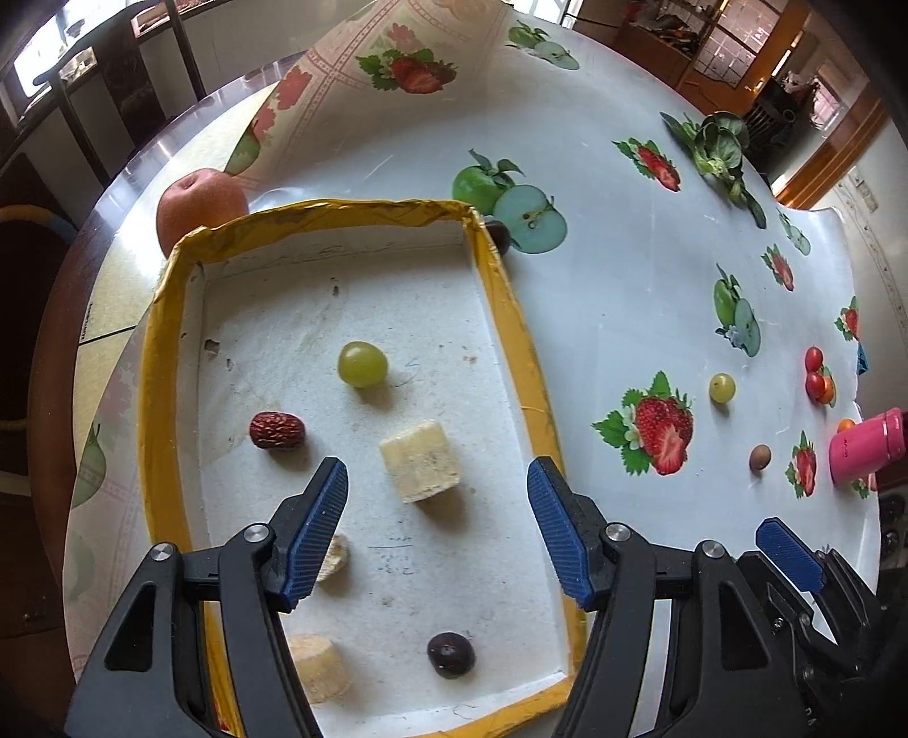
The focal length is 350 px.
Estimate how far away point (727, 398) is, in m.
0.208
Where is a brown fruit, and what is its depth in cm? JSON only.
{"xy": [272, 429], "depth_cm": 15.9}
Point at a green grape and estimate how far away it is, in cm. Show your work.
Location: (361, 362)
Opposite edges: (337, 364), (387, 364)
Span in pixels = 387 - 337 = 50 px
Physical span ~ 2.6 cm
Depth = focal length * physical span / span in pixels = 350 * 2.6 / 50 = 18.2 cm
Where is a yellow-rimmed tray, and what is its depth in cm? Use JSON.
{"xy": [256, 306], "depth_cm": 19.3}
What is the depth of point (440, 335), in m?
0.203
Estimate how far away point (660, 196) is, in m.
0.251
